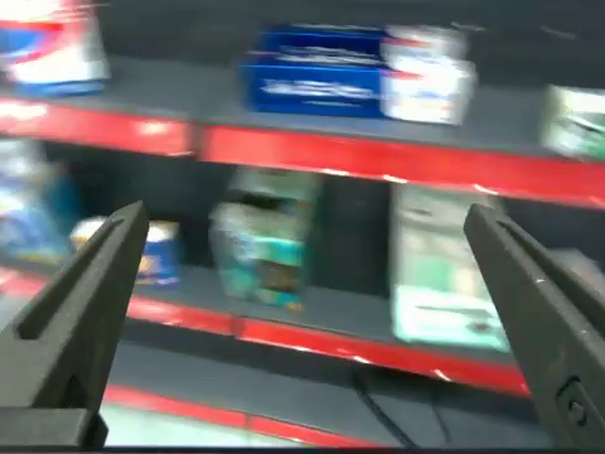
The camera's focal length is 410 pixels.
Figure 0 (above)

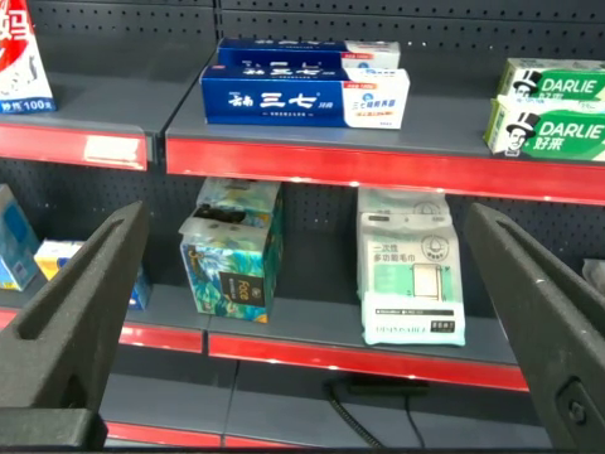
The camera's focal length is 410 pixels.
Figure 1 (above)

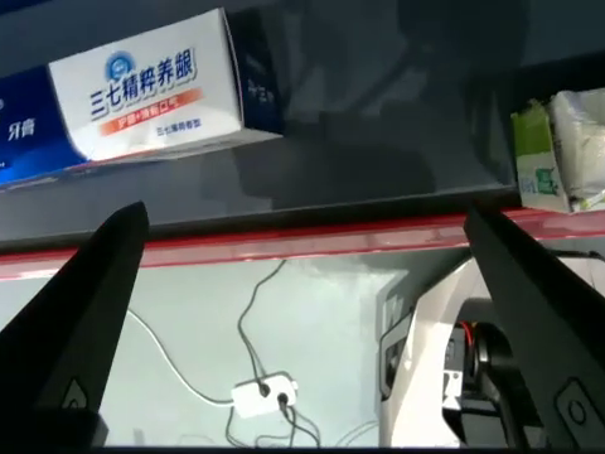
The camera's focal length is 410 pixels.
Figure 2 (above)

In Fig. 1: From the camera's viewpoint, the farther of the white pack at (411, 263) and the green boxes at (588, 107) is the white pack.
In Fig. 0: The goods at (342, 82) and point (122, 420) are 1.090 m apart.
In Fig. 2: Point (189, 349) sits 1.186 m from the camera.
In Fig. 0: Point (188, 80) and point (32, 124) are 0.203 m apart.
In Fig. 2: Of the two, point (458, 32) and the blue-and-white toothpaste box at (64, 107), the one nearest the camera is the blue-and-white toothpaste box at (64, 107).
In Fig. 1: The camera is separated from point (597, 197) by 0.456 m.
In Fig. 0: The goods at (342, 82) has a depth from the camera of 0.446 m.
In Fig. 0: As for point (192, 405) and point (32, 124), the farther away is point (192, 405).
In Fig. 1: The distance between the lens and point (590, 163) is 0.448 m.
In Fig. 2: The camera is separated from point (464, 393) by 0.866 m.
